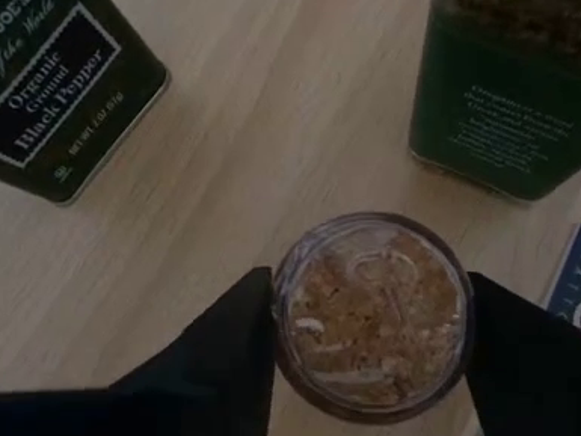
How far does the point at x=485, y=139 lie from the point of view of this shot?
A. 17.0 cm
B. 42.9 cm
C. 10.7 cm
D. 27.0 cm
C. 10.7 cm
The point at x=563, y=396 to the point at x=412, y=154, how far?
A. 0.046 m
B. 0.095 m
B. 0.095 m
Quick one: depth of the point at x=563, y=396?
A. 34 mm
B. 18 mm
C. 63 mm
C. 63 mm
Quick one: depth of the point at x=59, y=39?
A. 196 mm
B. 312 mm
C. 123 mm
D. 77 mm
C. 123 mm
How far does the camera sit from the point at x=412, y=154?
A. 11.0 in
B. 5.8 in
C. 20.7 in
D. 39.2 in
B. 5.8 in
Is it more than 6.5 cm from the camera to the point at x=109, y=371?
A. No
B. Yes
B. Yes
